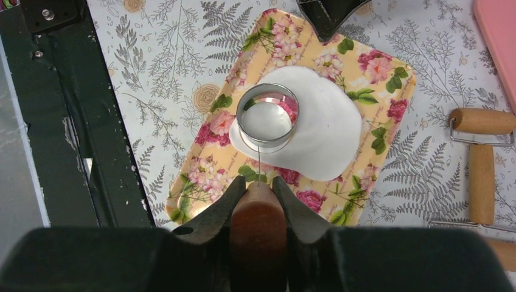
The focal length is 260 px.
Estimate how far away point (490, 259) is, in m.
0.037
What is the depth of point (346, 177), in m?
0.319
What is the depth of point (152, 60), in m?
0.349
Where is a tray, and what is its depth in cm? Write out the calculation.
Pixel: (373, 76)
Edges: (211, 108), (376, 178)
Apparent span = √((376 - 211)² + (178 - 108)²) = 179 px
Actual span ≈ 21.5 cm
Depth = focal length · actual span / apparent span = 260 · 21.5 / 179 = 31.2 cm
